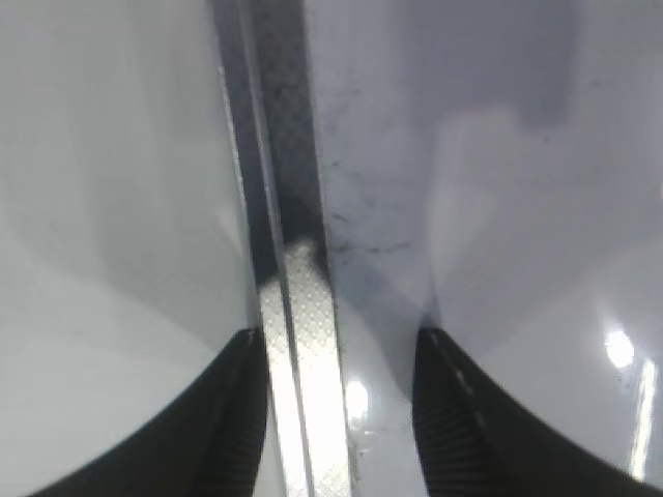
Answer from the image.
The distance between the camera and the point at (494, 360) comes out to 13.4 cm.
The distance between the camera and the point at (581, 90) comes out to 11.3 cm.
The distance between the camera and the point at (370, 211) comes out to 11.1 cm.
